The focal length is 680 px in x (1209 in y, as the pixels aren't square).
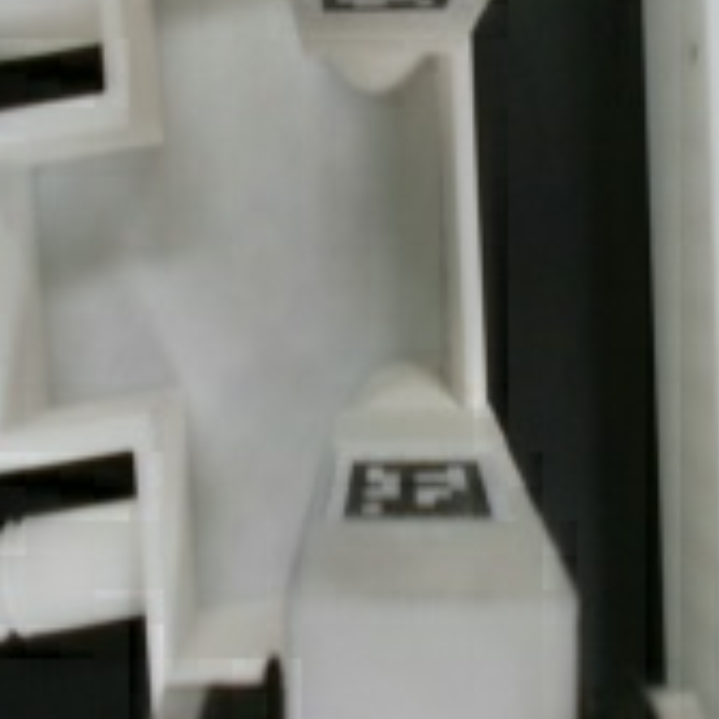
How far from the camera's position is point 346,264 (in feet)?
0.534

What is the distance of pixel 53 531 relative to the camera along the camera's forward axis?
0.152 metres

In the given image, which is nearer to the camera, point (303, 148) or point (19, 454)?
point (19, 454)

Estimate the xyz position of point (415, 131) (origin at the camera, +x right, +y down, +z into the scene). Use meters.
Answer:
(0.013, -0.030, 0.161)

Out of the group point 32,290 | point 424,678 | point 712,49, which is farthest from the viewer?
point 32,290

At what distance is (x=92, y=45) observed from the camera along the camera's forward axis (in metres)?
0.159

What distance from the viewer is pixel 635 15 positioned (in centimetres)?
16.1

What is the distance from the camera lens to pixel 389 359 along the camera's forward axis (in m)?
0.164

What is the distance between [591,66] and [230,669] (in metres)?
0.113

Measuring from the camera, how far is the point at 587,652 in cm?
16.9

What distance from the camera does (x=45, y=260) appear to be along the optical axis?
16.3 centimetres

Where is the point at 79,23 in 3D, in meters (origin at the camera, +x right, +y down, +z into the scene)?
(-0.059, -0.040, 0.147)

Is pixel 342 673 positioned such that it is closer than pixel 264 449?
Yes

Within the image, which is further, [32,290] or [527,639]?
[32,290]

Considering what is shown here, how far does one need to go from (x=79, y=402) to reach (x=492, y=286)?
101mm

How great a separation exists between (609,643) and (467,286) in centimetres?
7.1

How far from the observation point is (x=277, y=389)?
165mm

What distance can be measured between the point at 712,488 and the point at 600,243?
0.041m

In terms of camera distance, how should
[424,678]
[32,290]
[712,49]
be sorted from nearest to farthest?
[424,678], [712,49], [32,290]

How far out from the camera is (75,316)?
0.164 metres

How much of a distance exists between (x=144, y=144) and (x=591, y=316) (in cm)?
10.9

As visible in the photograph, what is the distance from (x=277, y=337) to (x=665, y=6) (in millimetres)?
98

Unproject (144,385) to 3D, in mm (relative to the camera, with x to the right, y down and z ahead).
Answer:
(-52, 4, 165)
